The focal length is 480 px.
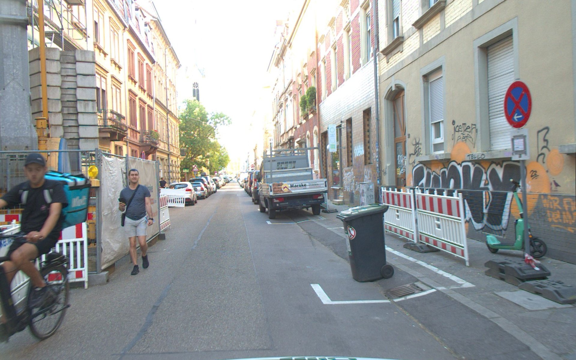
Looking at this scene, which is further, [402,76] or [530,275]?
[402,76]

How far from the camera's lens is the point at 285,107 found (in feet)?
153

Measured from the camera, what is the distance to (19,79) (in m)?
8.92

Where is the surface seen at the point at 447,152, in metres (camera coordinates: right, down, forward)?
(3.56, -0.55, 11.18)

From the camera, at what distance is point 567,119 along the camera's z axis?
7.31 metres

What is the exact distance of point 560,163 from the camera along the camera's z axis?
753 centimetres

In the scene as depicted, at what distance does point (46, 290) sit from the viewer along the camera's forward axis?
183 inches

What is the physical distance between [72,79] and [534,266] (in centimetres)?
1038

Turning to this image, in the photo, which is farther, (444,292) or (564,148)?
(564,148)

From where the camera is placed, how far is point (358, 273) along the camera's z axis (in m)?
7.43

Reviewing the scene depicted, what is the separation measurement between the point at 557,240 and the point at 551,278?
2006 mm

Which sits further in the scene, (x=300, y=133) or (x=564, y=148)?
(x=300, y=133)

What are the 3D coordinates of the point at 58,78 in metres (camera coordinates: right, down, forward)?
(-5.35, -2.14, 11.07)

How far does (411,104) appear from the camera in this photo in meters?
13.6

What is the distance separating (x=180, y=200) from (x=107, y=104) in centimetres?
666

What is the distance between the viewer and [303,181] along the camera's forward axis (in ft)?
56.2

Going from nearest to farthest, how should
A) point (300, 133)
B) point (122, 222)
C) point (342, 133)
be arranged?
point (122, 222), point (342, 133), point (300, 133)

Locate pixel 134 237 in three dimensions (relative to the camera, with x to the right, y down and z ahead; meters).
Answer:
(-2.68, 0.98, 8.20)

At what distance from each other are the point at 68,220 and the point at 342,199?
60.2 ft

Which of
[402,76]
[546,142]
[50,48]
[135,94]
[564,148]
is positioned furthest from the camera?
[135,94]

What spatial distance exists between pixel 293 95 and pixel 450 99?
93.8 ft

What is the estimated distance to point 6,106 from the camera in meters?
10.9

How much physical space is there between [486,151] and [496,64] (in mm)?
1710
